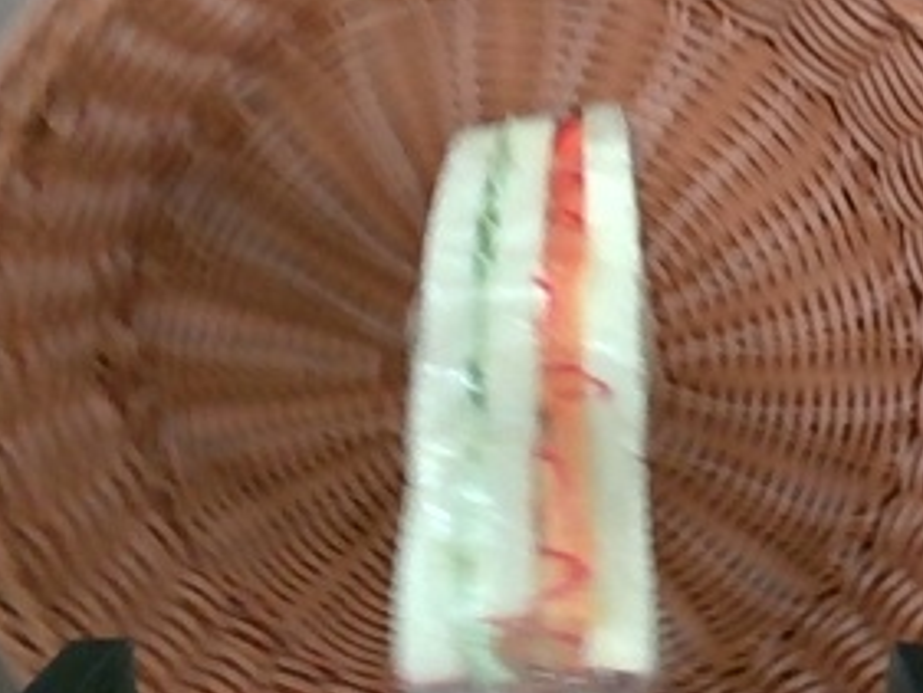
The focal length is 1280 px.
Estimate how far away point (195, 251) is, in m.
0.349
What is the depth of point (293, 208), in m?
0.349
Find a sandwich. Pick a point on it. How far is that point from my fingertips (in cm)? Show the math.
Where the fingertips would meet: pixel (522, 661), depth ≈ 16.3 cm
Sandwich: pixel (523, 422), depth ≈ 26.0 cm
Ahead = object depth − fingertip depth = 26.0 − 16.3 = 9.7 cm
Right of the fingertips ≈ -0.7 cm
Down from the fingertips ≈ -1.8 cm
Total distance = √(ahead² + right² + down²) = √(9.7² + (-0.7)² + (-1.8)²) = 9.9 cm
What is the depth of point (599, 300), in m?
0.283
